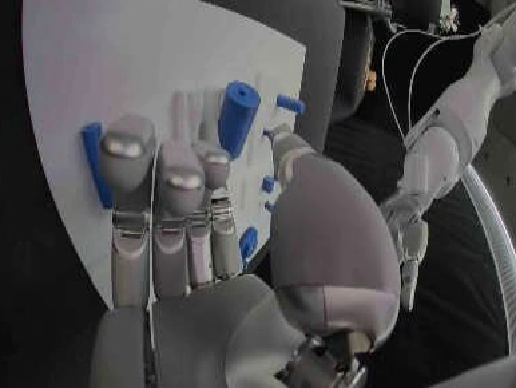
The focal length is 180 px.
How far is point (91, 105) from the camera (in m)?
0.093
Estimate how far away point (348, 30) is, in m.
1.016
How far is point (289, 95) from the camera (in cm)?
30.0
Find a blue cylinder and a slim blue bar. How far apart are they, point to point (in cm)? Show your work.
Blue cylinder: at (241, 101), depth ≈ 16.5 cm
Slim blue bar: at (92, 133), depth ≈ 8.7 cm
Offset across the image ≈ 9.8 cm
Depth offset = 16.5 − 8.7 = 7.8 cm
Total distance = √(offset across the image² + depth offset²) = √(9.8² + 7.8²) = 12.5 cm
